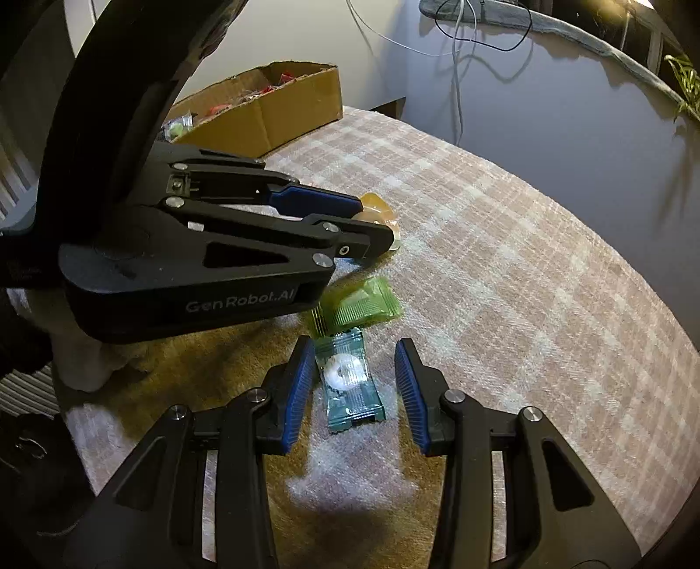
[INFO] line length the cardboard box at (253,127) to the green packet at (355,305): 7.3in
[INFO] true length of the green packet at (355,305): 1.8in
